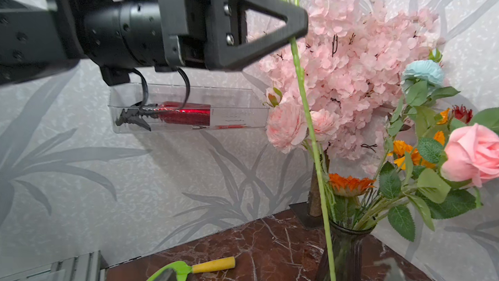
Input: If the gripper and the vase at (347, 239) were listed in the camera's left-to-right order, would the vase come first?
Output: No.
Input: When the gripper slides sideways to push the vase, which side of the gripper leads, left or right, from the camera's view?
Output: Right.
